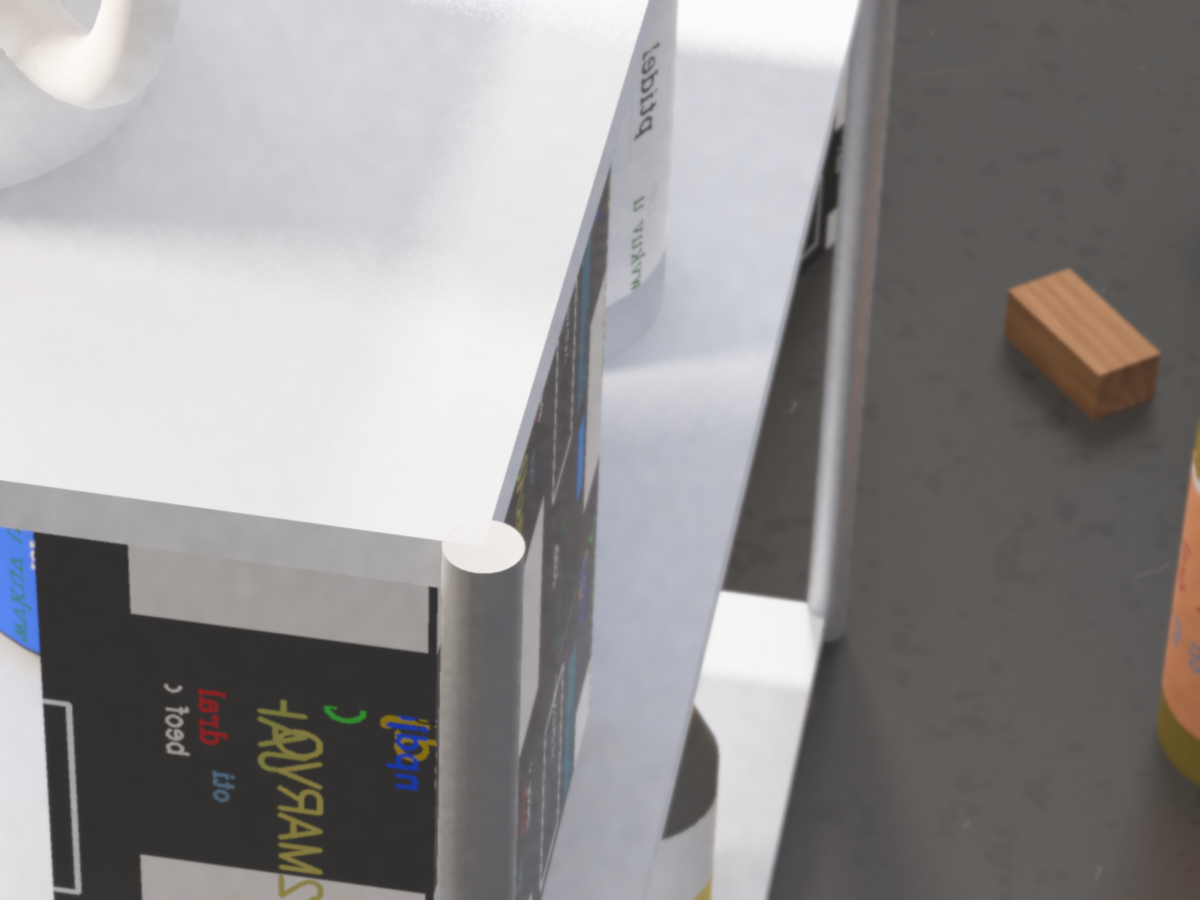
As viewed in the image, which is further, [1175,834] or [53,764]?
[1175,834]

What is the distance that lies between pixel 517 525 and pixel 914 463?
0.581m

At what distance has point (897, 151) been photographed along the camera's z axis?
1456 mm

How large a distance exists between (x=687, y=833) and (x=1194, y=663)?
161 mm

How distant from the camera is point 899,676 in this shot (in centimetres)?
127.2

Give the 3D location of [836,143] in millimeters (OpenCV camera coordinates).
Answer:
(68, -88, 1392)

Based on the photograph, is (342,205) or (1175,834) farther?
(1175,834)

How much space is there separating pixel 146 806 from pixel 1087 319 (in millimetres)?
683

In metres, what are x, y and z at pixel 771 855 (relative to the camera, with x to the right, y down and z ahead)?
(0.043, 0.101, 1.206)

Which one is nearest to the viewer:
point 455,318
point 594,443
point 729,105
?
point 455,318

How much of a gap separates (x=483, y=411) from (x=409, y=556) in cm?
2.7

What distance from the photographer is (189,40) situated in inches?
27.16

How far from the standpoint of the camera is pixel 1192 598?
121.5cm

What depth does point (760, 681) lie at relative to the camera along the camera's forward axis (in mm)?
1257

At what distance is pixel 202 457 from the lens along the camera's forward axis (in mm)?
617

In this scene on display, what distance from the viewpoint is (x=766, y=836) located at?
121.1cm

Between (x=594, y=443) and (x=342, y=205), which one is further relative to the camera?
(x=594, y=443)

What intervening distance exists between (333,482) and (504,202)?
65mm

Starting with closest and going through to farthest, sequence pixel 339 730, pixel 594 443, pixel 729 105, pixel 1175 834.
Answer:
pixel 339 730 < pixel 594 443 < pixel 729 105 < pixel 1175 834

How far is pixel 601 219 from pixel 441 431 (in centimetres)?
21.1

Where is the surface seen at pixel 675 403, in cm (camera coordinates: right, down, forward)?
(1.5, -0.9, 98.7)

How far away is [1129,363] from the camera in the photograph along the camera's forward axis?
4.437 ft

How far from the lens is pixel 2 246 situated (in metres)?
0.651
